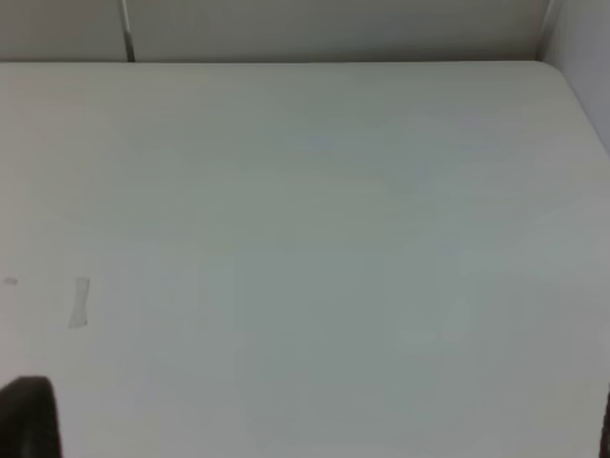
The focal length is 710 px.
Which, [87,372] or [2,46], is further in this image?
[2,46]

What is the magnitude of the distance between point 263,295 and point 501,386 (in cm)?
16.2

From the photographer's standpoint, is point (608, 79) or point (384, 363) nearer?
point (384, 363)

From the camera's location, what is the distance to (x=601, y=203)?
565 mm

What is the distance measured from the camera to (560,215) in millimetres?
553

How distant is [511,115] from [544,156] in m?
0.062

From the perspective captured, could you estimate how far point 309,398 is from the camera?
42.5cm

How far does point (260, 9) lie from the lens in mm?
699

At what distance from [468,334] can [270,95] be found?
0.303 meters

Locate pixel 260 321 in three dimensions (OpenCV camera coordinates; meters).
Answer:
(-0.029, 0.060, 0.464)

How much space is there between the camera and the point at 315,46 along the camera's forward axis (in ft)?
2.402

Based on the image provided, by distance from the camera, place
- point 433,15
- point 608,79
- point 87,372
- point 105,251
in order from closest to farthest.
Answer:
point 87,372, point 105,251, point 608,79, point 433,15

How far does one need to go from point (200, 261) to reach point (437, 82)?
317mm

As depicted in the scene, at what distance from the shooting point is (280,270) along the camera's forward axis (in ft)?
1.629

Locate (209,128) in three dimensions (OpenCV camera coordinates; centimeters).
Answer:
(-8.1, -8.6, 61.6)

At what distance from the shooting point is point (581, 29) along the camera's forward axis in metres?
0.670

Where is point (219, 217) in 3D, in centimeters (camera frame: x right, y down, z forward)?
(-6.4, -0.8, 53.3)

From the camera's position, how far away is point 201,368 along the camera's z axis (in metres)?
0.436

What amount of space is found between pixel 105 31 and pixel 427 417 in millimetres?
489

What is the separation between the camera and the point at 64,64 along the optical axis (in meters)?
0.675

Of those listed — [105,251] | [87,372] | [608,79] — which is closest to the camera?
[87,372]

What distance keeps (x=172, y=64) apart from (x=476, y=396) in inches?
17.27
